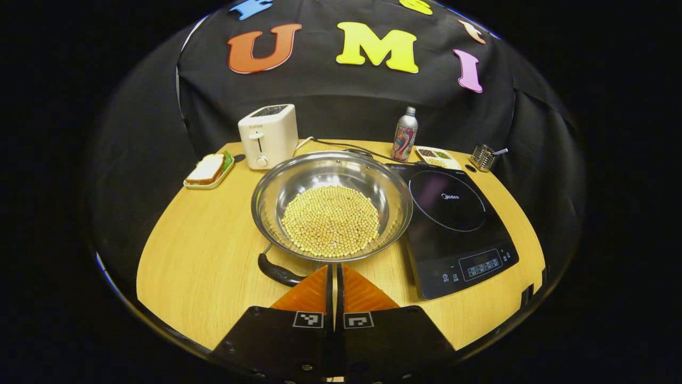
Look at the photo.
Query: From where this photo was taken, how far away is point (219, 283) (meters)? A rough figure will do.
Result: 0.19 meters
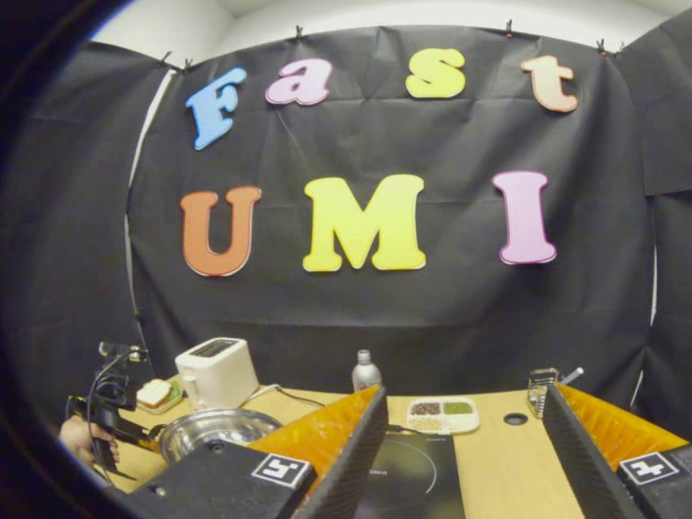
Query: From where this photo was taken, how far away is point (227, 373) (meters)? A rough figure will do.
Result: 0.71 meters
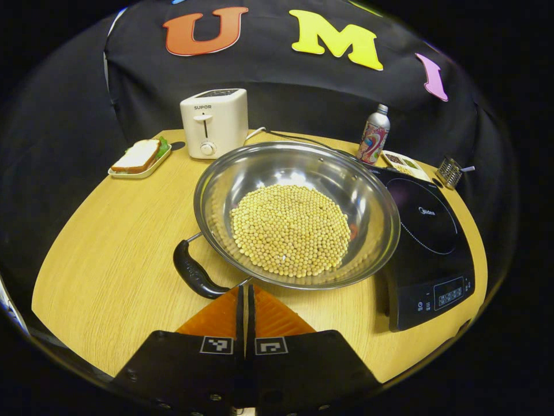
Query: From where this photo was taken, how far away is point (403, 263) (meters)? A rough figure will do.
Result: 0.18 meters
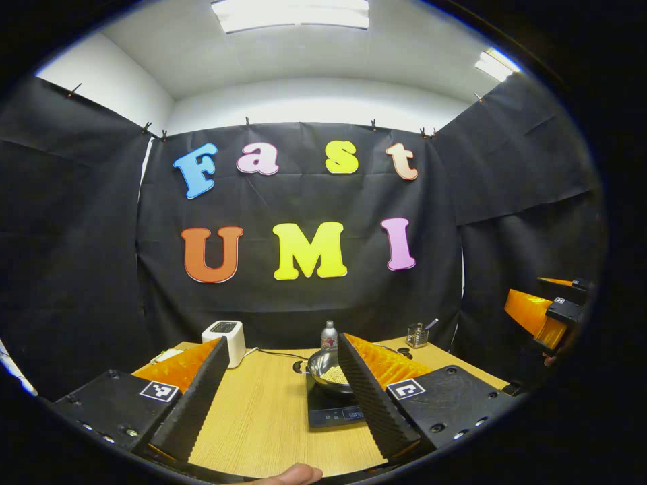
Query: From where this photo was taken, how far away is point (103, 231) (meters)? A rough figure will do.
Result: 0.59 meters
